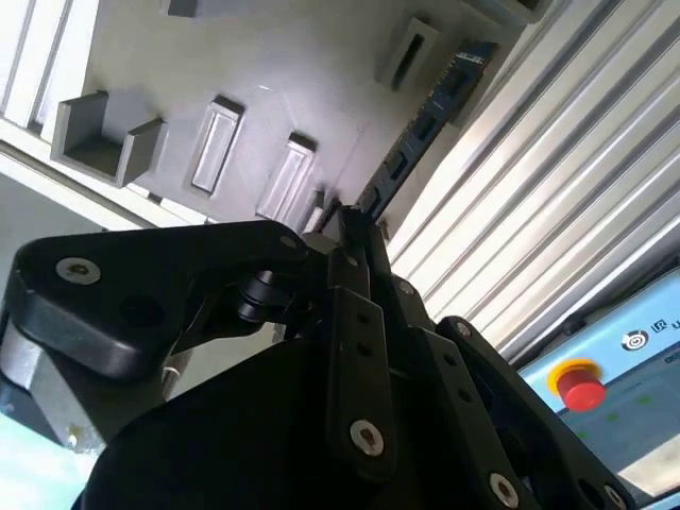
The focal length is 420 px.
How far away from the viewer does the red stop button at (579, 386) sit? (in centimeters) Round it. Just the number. 29
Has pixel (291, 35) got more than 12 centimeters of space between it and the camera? yes
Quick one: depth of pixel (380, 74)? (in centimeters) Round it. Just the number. 23
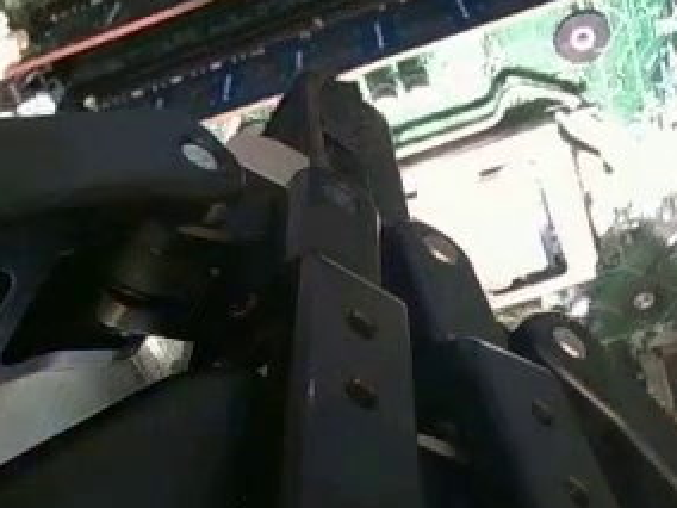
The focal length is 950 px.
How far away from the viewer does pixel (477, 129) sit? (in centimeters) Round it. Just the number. 21
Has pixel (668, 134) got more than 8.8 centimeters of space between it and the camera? yes
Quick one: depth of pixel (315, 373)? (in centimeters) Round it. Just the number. 8
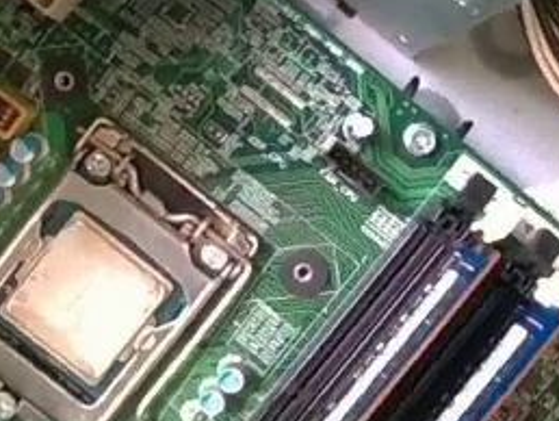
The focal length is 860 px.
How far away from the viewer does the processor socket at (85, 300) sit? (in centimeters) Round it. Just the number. 21
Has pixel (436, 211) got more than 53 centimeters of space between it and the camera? no
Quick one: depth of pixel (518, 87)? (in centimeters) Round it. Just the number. 22
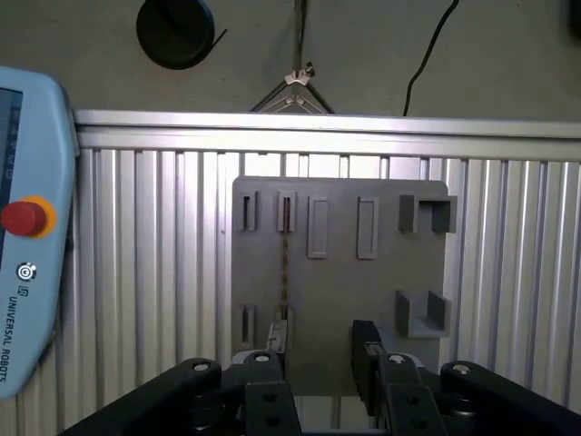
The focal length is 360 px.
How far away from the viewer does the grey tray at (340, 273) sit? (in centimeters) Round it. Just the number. 35
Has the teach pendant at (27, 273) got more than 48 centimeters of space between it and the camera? no
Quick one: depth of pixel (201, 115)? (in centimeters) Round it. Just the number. 34
